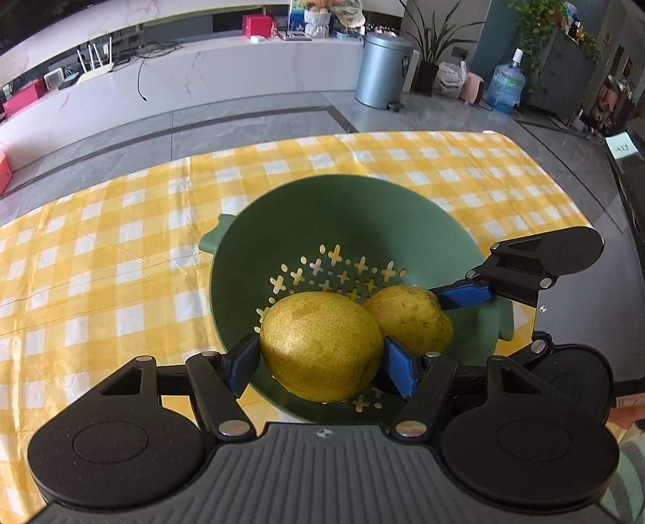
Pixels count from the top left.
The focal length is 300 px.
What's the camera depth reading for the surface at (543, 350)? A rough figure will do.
0.1 m
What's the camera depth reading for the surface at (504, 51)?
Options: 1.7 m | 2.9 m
1.7 m
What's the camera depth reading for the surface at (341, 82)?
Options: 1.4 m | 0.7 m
1.4 m
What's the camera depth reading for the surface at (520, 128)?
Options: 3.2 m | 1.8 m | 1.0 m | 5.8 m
1.8 m
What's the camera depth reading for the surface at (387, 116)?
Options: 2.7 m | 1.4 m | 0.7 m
1.4 m
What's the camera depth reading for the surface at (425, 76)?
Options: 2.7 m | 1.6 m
1.6 m
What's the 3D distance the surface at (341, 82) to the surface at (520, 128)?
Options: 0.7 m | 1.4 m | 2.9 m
1.4 m
